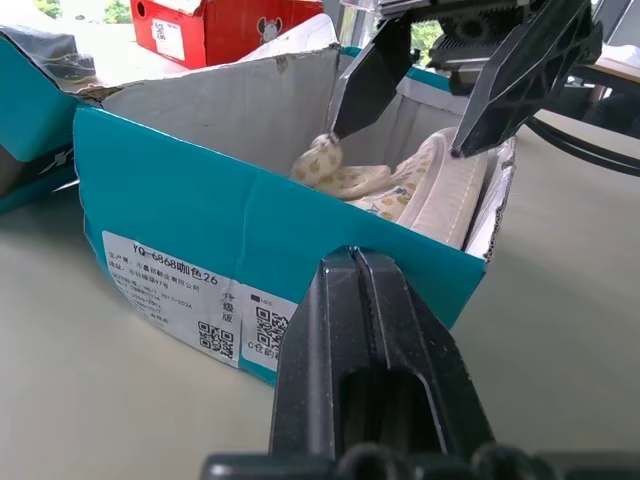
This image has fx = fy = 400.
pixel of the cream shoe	(x=400, y=191)
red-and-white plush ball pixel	Can't see any red-and-white plush ball
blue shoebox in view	Yes
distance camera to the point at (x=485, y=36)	0.158m
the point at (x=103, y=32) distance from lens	0.530m
